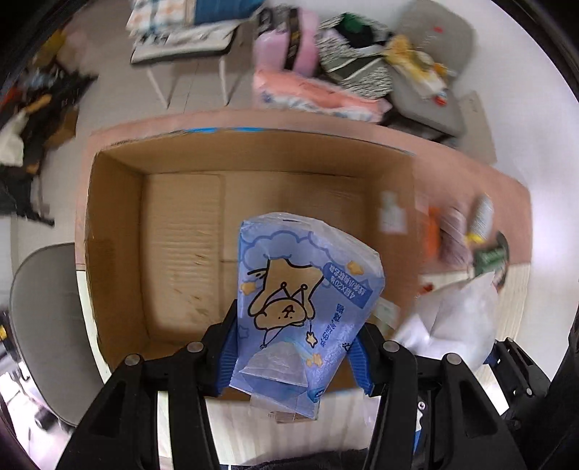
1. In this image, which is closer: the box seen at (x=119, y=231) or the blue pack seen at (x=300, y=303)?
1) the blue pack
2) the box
1) the blue pack
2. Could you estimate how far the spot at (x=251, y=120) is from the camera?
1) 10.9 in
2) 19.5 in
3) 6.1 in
1) 10.9 in
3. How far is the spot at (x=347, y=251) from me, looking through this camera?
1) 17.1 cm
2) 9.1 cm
2) 9.1 cm
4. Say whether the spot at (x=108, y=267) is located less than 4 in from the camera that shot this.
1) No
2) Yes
1) No
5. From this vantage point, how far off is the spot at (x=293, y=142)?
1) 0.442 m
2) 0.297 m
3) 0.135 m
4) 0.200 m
4) 0.200 m
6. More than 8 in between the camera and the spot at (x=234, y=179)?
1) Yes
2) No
1) Yes
